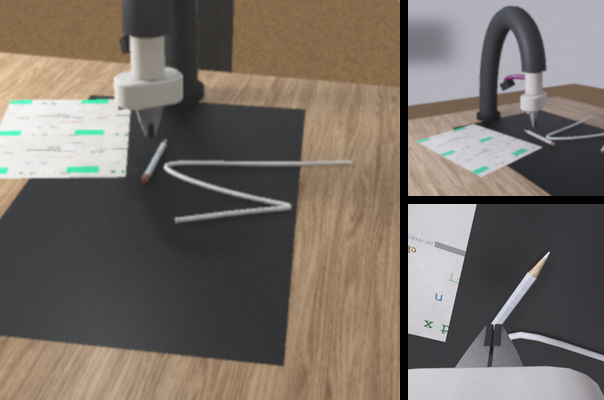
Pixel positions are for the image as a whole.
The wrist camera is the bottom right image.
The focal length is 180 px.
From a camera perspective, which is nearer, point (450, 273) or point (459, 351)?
point (450, 273)

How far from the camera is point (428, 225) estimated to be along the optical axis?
129 mm

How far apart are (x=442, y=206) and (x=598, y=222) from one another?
112 millimetres

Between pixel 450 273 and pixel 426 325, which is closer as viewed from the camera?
pixel 450 273

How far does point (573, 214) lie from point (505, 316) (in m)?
0.096

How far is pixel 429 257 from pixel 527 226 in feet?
0.259

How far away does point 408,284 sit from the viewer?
15.1 centimetres

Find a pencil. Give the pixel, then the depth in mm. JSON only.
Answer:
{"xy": [519, 292], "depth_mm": 146}

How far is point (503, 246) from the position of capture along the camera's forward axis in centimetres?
13.6

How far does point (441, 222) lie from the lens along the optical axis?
0.420 feet

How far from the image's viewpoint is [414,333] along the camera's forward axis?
0.576ft

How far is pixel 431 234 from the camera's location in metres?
0.132

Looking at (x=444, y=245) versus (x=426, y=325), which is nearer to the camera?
(x=444, y=245)

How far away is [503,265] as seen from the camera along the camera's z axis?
0.144 m

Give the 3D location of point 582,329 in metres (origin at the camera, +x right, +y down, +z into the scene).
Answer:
(0.076, 0.027, 0.176)

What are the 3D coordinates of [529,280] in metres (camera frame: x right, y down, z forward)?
(0.019, -0.017, 0.141)

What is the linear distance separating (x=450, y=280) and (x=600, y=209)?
126mm

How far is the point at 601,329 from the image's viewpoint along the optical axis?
176mm
